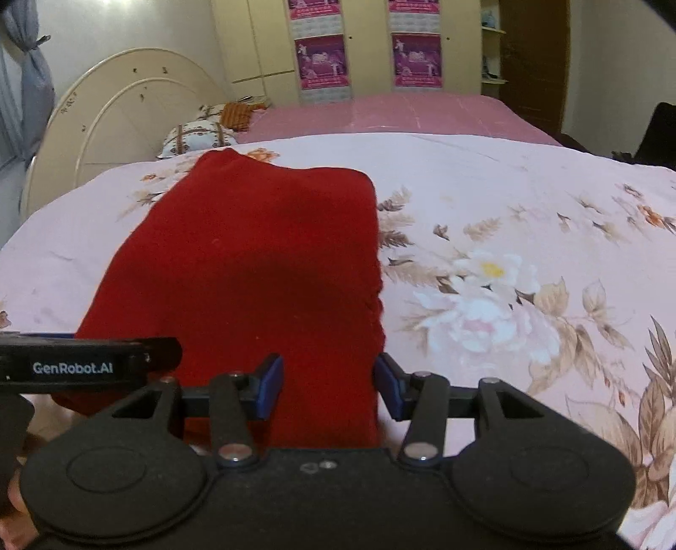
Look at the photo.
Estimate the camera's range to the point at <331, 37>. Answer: about 1.778m
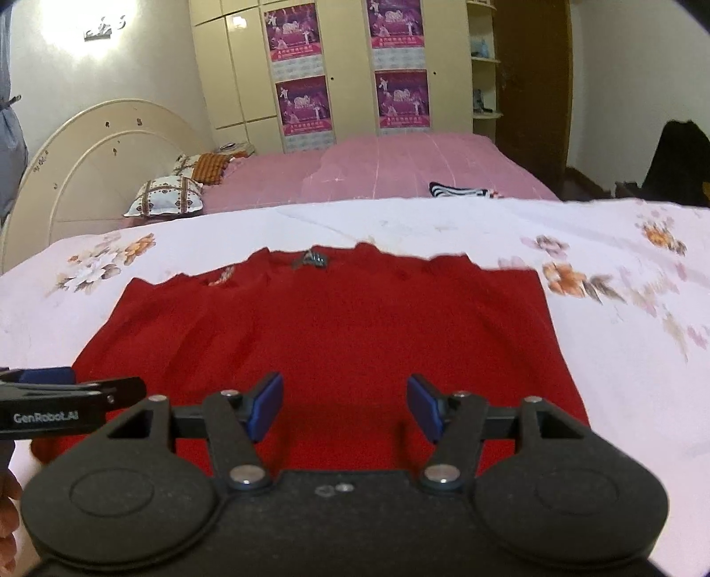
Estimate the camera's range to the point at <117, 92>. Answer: about 1.184m
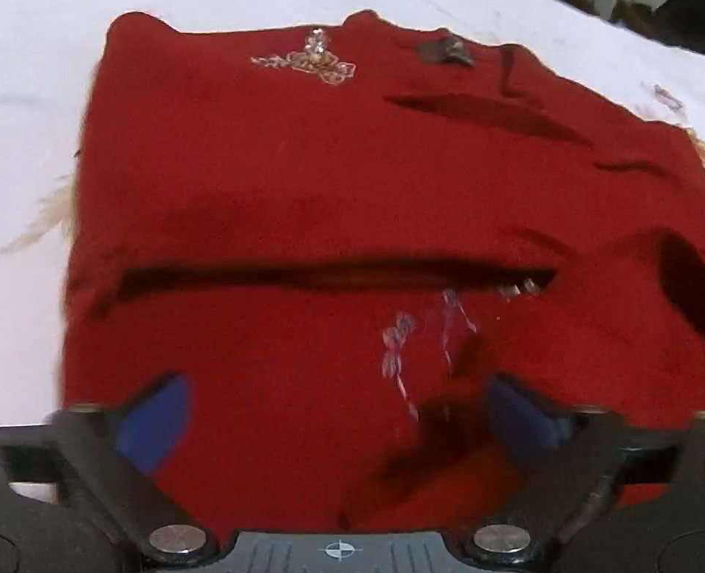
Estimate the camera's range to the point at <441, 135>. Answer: about 0.269m
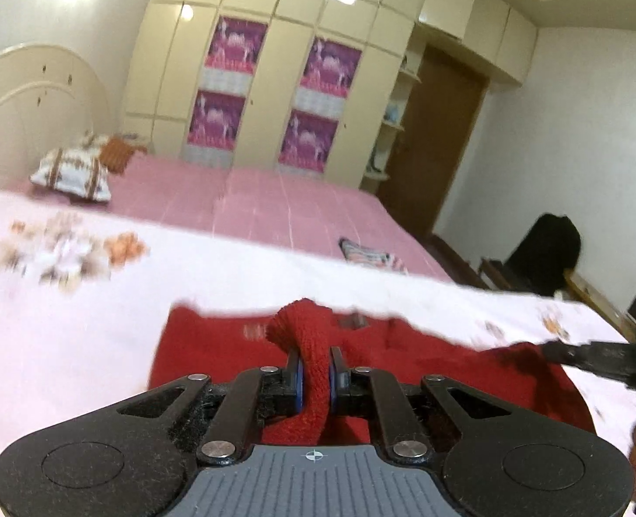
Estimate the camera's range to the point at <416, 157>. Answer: about 3.059m
